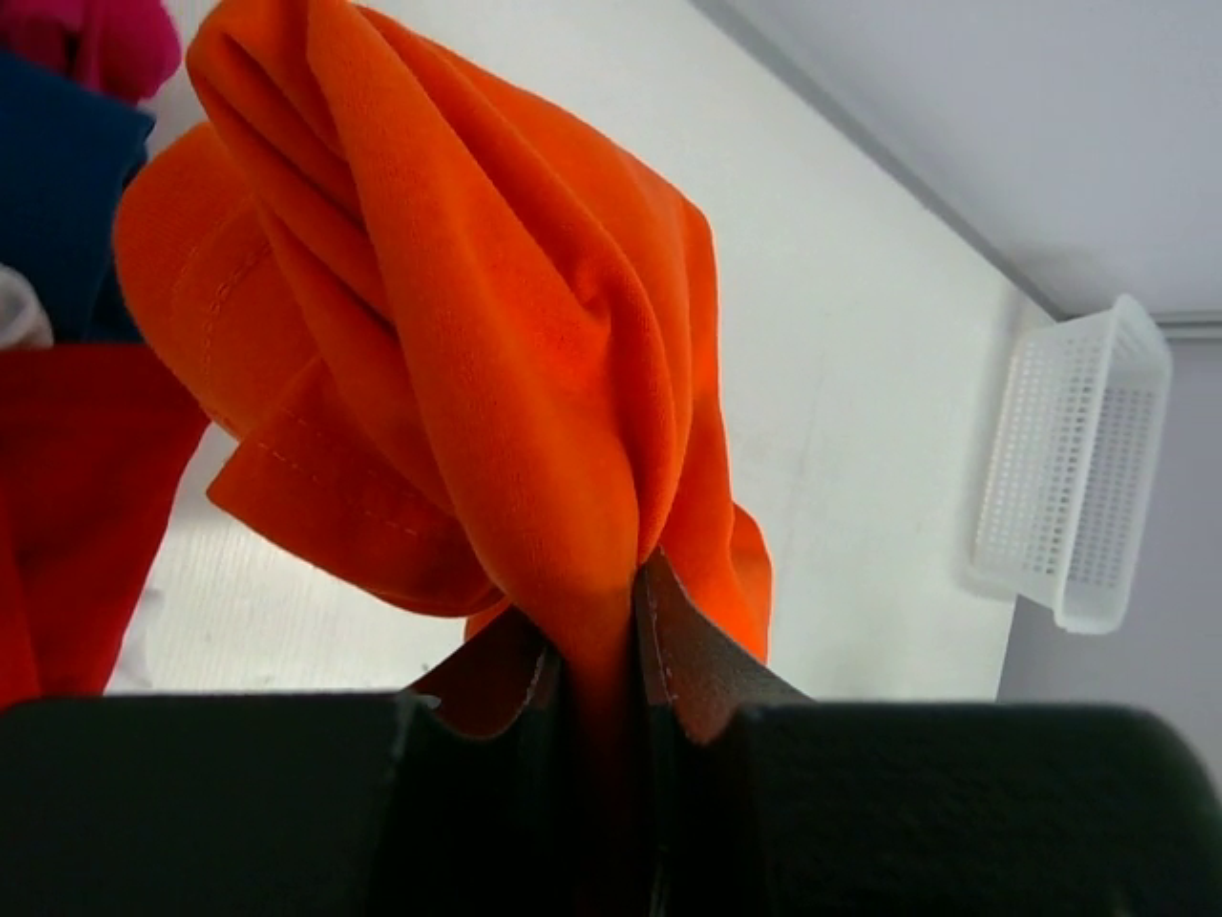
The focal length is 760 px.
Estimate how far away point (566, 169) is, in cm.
13.4
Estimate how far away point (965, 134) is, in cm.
62.3
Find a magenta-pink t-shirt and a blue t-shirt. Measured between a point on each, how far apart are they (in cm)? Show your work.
Magenta-pink t-shirt: pixel (107, 37), depth ≈ 24.6 cm
Blue t-shirt: pixel (60, 172), depth ≈ 23.0 cm
Offset in the image plane ≈ 5.1 cm
Depth offset = 24.6 − 23.0 = 1.6 cm
Straight-line distance = √(offset in the image plane² + depth offset²) = √(5.1² + 1.6²) = 5.3 cm
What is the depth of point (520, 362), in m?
0.11
